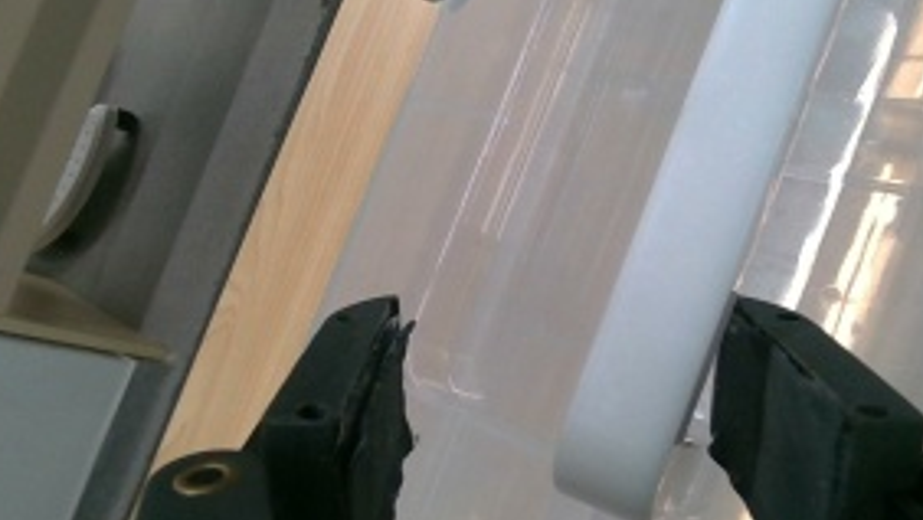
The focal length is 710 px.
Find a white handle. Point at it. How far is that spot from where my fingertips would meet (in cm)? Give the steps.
Where the fingertips would meet: pixel (554, 350), depth: about 11.2 cm
White handle: pixel (685, 230), depth: about 8.0 cm
Ahead = object depth - fingertip depth = 8.0 - 11.2 = -3.2 cm
Right of the fingertips: about 1.2 cm
Down from the fingertips: about -1.5 cm
Distance = sqrt(ahead^2 + right^2 + down^2) = sqrt((-3.2)^2 + 1.2^2 + (-1.5)^2) = 3.7 cm
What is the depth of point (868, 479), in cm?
7.0
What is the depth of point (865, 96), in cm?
28.8
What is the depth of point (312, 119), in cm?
47.4
